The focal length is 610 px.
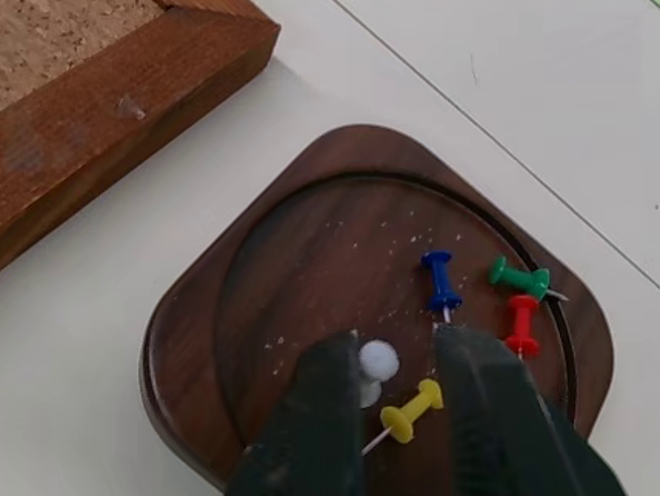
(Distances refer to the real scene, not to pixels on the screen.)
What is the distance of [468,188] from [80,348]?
0.330 ft

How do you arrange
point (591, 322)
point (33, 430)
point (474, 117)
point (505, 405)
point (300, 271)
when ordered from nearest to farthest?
point (505, 405), point (33, 430), point (300, 271), point (591, 322), point (474, 117)

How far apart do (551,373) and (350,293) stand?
0.054 metres

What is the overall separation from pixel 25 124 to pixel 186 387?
0.194 feet

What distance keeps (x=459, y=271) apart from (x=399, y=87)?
6.0cm

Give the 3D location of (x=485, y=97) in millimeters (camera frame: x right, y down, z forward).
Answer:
(48, -46, 189)

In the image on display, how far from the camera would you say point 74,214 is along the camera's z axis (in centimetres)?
12.5

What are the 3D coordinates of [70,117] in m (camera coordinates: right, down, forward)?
(-0.051, -0.025, 0.121)

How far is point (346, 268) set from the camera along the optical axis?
138 mm

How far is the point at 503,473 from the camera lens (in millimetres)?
64

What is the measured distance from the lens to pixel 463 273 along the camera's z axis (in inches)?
5.92

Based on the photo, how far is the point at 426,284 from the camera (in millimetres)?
145

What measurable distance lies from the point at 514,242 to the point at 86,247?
104 mm

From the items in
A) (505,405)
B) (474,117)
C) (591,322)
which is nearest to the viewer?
(505,405)

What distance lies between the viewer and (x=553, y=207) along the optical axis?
0.183 m

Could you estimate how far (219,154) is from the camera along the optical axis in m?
0.144

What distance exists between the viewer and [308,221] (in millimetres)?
137

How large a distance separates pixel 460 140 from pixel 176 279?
95 mm

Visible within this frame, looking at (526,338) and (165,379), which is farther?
(526,338)

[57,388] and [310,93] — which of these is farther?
[310,93]

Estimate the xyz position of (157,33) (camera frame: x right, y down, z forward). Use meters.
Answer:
(-0.038, -0.047, 0.137)

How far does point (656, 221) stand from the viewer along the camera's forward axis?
0.643 feet

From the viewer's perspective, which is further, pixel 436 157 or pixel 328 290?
pixel 436 157
